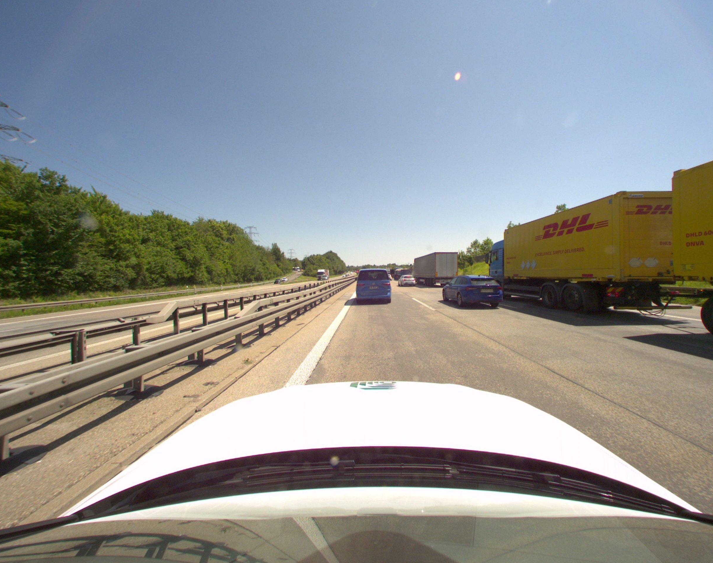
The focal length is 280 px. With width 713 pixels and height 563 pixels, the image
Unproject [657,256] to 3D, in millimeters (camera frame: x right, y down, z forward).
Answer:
(9165, -741, 8198)

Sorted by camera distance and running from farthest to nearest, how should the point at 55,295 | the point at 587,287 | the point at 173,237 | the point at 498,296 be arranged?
the point at 173,237 → the point at 55,295 → the point at 498,296 → the point at 587,287

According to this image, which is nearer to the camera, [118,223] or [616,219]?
[616,219]

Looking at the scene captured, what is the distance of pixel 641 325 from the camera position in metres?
7.47

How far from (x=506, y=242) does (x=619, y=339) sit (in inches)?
409

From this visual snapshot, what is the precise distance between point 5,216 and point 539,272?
1533 inches

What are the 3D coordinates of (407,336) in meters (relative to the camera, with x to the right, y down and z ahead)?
(1.24, 1.31, 6.86)

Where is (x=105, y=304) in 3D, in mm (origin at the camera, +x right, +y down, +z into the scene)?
(-22170, 2027, 26440)

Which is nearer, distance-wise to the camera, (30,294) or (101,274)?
(30,294)

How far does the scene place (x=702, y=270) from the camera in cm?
621

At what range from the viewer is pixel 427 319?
30.6ft

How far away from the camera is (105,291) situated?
105 ft

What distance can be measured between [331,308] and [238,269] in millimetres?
68346

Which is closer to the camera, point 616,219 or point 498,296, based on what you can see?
point 616,219

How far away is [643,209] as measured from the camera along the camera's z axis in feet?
26.8

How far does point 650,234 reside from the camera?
8191mm

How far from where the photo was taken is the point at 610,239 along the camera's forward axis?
866cm

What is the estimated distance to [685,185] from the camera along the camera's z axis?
6.48 m

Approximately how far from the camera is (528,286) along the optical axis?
13.5 meters

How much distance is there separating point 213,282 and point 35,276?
117 ft

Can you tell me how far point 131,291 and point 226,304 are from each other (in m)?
33.7

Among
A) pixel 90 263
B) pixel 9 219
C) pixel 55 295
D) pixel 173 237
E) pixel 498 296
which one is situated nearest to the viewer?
pixel 498 296

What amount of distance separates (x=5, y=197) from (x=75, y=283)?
827 centimetres
